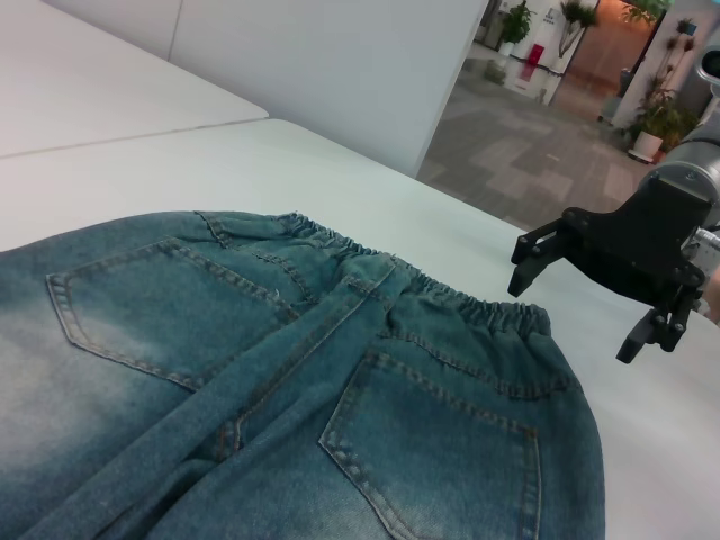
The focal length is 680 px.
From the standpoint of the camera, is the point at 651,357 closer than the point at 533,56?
Yes

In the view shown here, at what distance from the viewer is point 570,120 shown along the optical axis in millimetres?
6489

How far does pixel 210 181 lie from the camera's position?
62.2 cm

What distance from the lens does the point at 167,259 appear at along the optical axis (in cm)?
44.7

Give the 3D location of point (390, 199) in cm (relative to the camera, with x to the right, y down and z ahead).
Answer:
(4.2, -8.2, 75.4)

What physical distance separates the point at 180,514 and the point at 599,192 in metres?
4.506

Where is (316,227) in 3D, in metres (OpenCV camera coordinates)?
(-0.029, -0.038, 0.554)

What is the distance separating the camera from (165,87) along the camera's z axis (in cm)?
84.1

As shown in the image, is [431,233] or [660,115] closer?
[431,233]

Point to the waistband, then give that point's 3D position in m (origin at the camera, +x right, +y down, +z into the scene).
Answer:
[471, 304], at (0.088, 0.022, 0.505)

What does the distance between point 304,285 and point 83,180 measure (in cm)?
20.0

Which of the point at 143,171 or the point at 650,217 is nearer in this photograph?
the point at 650,217

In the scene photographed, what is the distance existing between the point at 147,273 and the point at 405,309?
172 mm

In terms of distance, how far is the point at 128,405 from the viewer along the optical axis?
1.066ft

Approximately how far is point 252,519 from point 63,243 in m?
0.223

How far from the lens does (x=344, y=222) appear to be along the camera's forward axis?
0.647 metres

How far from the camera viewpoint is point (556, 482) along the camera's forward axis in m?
0.368

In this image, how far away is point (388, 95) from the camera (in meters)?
0.881
